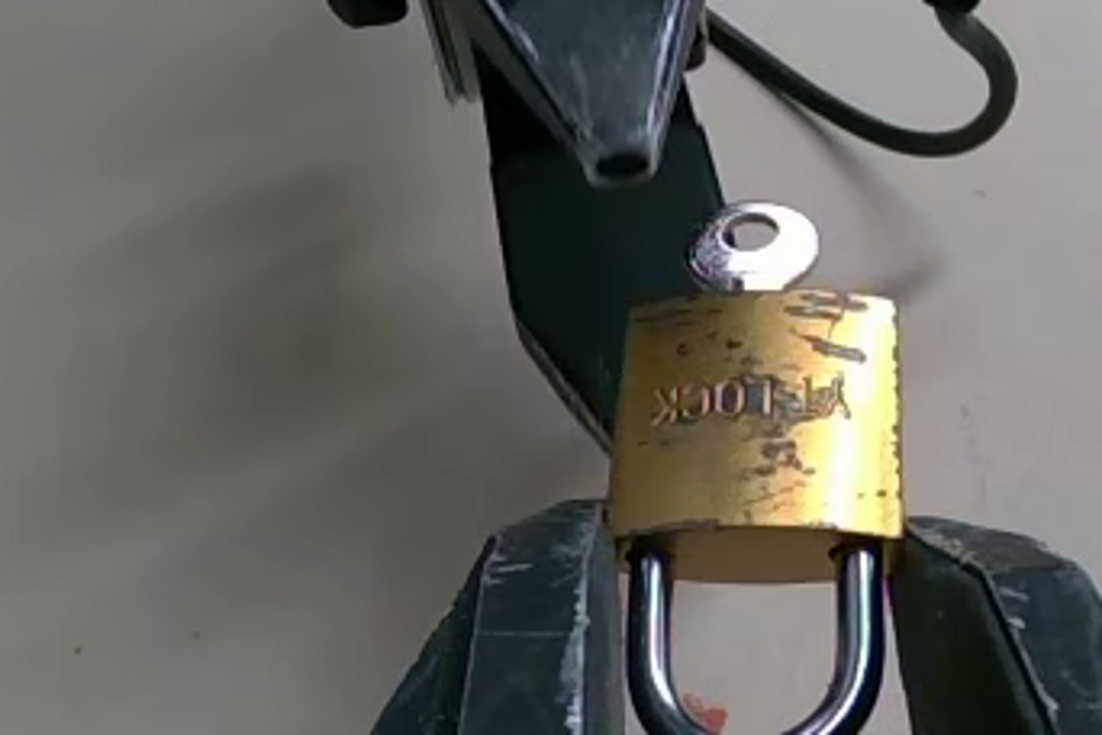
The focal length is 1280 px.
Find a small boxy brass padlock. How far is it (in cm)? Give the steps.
Pixel: (758, 462)
Opposite edges: (610, 494), (900, 494)
Apparent span = 900 - 610 = 290 px
Actual span ≈ 2.4 cm
Distance from the camera = focal length · actual span / apparent span = 1280 · 2.4 / 290 = 10.6 cm
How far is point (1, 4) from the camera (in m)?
0.230
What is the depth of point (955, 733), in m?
0.083
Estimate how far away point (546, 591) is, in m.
0.087
